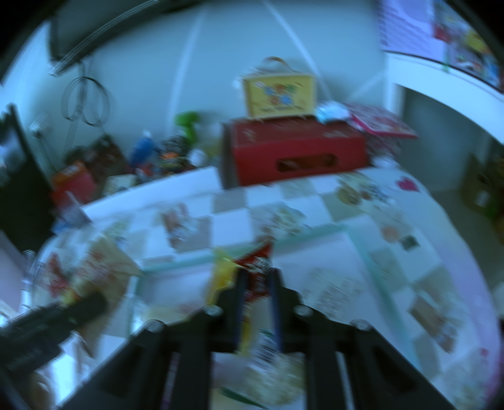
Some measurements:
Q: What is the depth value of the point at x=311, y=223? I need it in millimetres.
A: 282
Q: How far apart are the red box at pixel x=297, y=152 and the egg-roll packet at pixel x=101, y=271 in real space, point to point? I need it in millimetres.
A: 416
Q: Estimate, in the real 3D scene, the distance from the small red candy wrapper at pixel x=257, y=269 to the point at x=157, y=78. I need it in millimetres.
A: 664
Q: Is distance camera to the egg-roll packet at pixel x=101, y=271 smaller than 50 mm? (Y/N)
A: N
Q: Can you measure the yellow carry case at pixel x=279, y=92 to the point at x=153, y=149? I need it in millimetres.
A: 443
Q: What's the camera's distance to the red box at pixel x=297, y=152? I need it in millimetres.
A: 410
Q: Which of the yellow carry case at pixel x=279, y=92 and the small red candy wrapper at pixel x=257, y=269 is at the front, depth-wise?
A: small red candy wrapper
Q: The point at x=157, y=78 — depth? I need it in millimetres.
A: 434
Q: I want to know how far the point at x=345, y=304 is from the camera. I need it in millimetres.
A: 165
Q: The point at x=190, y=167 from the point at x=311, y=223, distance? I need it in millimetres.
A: 360
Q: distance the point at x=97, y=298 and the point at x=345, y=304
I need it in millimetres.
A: 223
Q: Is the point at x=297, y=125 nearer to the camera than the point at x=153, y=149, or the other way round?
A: point at x=297, y=125
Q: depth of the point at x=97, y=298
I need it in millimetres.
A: 107
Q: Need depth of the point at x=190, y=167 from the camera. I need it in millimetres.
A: 488
